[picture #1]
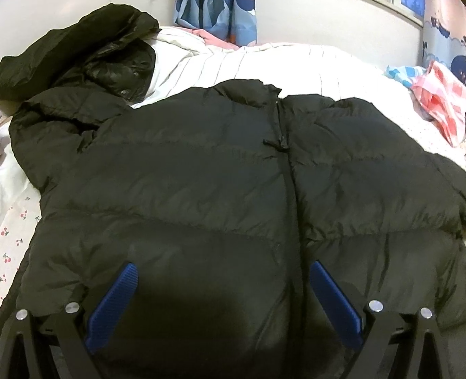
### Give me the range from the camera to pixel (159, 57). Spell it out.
five hundred ten millimetres

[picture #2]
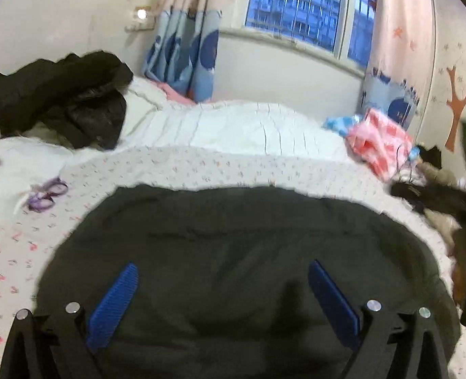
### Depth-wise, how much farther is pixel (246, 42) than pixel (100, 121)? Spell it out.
three hundred eighty-six millimetres

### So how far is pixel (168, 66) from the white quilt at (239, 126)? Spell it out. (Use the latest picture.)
four hundred eighty-four millimetres

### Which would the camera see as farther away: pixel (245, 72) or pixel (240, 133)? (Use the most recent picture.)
pixel (245, 72)

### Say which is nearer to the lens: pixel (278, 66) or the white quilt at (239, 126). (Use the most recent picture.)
the white quilt at (239, 126)

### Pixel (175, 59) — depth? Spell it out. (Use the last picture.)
eight hundred two millimetres

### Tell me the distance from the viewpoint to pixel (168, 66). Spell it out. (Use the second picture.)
eight hundred fourteen millimetres

